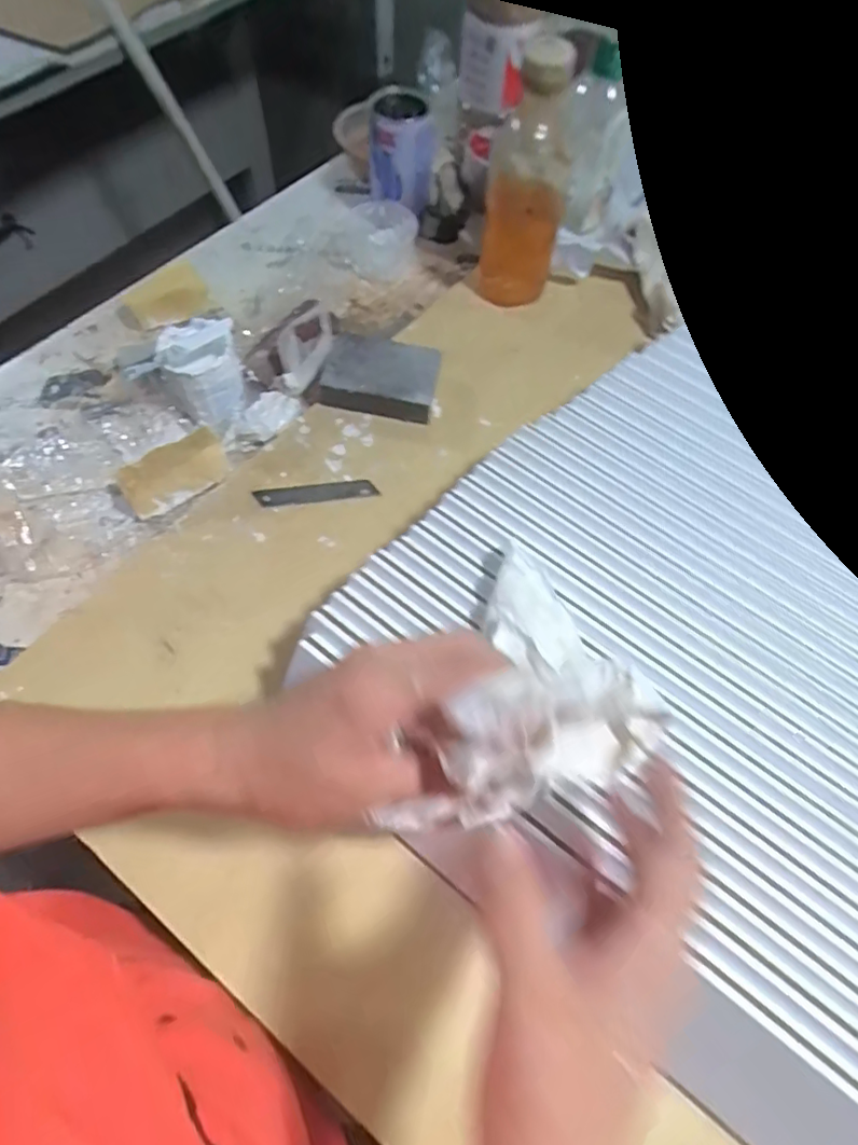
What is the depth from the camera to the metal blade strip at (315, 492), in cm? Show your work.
Opposite edges: (255, 500), (376, 487)
Actual size across the line of sight ≈ 10.0 cm
Size in pixels = √((376 - 255)² + (500 - 487)²) = 122 px
Focal length ≈ 610 px
Depth = focal length · actual size / size in pixels = 610 · 10.0 / 122 = 50.0 cm
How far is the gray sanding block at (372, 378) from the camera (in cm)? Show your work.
Opposite edges: (322, 366), (436, 388)
Actual size across the line of sight ≈ 10.4 cm
Size in pixels = √((436 - 322)² + (388 - 366)²) = 116 px
Depth = focal length · actual size / size in pixels = 610 · 10.4 / 116 = 54.7 cm
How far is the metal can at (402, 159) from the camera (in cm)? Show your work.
Opposite edges: (417, 91), (417, 217)
Actual size across the line of sight ≈ 13.4 cm
Size in pixels = 217 - 91 = 126 px
Depth = focal length · actual size / size in pixels = 610 · 13.4 / 126 = 64.9 cm
